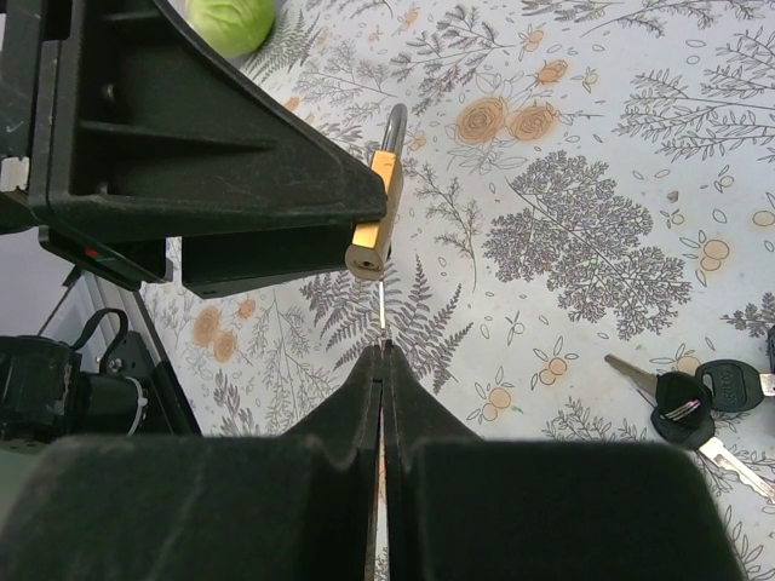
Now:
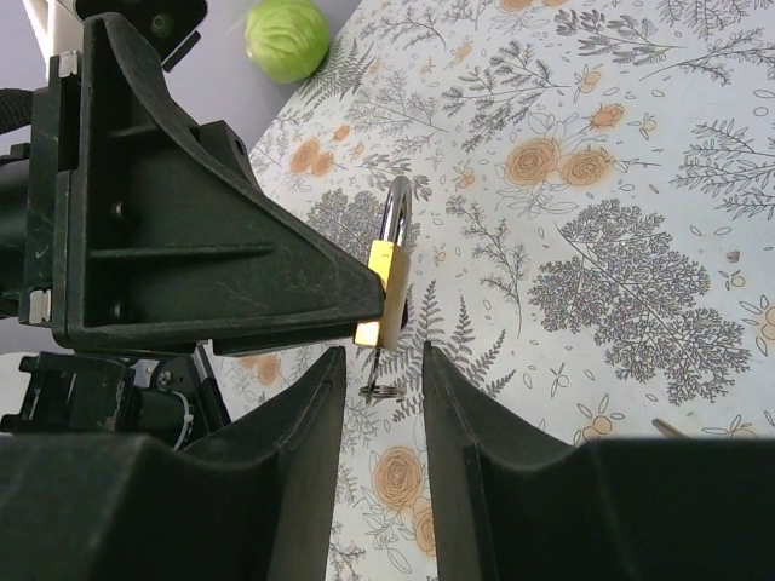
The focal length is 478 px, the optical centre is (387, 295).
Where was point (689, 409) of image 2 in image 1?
[638, 343]
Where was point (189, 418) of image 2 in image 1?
[143, 402]
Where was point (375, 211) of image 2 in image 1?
hidden
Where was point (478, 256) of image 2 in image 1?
[432, 215]
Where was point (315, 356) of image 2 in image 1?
[272, 328]
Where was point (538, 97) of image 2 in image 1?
[484, 58]
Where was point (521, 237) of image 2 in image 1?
[473, 194]
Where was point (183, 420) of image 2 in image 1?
[137, 405]
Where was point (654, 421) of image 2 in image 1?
[606, 357]
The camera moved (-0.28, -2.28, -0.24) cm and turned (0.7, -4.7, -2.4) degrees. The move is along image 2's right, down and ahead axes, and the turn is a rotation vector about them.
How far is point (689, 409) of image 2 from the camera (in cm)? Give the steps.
Match in image 1: (638, 343)
Lens distortion: small
Without the rotation = (638, 343) rotated by (-0.7, 4.7, 2.4) degrees = (688, 363)
Shift in y = 363 - 409 = -46 px
Pixels from centre = 363 - 295 = 68 px
Depth = (focal length × move down - pixels from centre × move ahead) / shift = (478 × (-2.28) - 68 × (-0.24)) / (-46) = (-1089.84 - (-16.32)) / (-46) = -1073.52 / (-46) = 23.3 cm
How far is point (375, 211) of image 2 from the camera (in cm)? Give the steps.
Match in image 1: hidden, so can't triangulate
Depth by eye ≈ 42.3 cm
